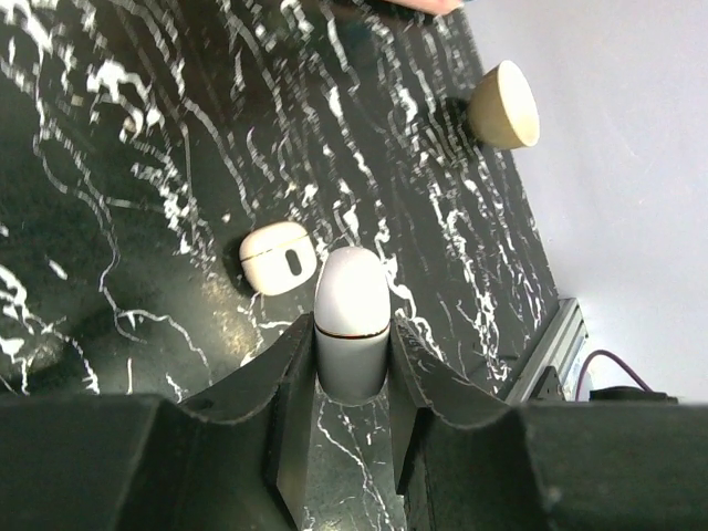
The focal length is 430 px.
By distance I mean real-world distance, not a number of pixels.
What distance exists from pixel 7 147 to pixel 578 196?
2.450 feet

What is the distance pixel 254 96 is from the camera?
32.3 cm

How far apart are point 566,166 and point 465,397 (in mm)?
739

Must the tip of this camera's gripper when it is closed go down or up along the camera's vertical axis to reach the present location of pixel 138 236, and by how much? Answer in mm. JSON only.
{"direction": "up", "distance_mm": 38}

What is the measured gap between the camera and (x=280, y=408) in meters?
0.075

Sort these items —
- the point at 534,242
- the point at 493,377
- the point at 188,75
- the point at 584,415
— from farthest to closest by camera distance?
the point at 534,242
the point at 493,377
the point at 188,75
the point at 584,415

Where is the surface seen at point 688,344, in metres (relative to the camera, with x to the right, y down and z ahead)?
(0.555, 0.125, 0.710)

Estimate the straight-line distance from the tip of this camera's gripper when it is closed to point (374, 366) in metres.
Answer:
0.027

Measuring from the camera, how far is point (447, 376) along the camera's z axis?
9.1 cm

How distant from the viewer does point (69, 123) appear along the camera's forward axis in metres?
0.226

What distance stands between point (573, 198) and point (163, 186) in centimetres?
67.5

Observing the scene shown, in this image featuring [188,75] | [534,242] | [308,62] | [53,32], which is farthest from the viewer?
[534,242]

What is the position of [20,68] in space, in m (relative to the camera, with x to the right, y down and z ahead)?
(-0.168, -0.101, 0.215)

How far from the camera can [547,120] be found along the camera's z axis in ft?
2.292

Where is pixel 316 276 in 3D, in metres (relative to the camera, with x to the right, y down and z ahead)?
(-0.030, 0.005, 0.333)

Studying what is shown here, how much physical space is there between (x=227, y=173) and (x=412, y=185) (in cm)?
22.1

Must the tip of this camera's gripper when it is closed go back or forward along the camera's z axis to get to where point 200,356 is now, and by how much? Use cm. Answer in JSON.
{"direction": "forward", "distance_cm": 10.6}

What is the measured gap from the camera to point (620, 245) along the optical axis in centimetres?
71.0

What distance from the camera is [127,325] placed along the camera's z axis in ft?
0.751

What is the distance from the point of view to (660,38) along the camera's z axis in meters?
0.582

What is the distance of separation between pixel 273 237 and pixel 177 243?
0.195 feet

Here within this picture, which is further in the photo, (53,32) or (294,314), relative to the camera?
(294,314)

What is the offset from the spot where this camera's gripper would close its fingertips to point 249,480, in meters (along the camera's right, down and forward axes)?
(-0.012, 0.009, -0.092)

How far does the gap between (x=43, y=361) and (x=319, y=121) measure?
0.266 metres

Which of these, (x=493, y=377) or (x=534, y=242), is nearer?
(x=493, y=377)

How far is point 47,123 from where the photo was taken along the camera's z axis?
0.218 m

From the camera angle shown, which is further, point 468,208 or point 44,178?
point 468,208
